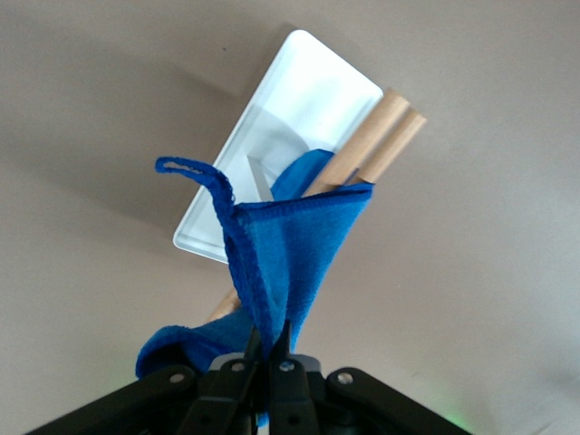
Depth to the towel @ (290, 254), please.

14.9 centimetres.

Between the surface at (249, 253) and the bars @ (381, 137), which is nearer the lens?

The surface at (249, 253).

In this picture, how far from the camera is the surface at (170, 281)?

40.2 centimetres.

Is the surface at (2, 215) less than 10 centimetres from the camera? Reply YES or NO.

NO.

Compute the depth of the surface at (240, 205) in camera coordinates.

13.0 centimetres.

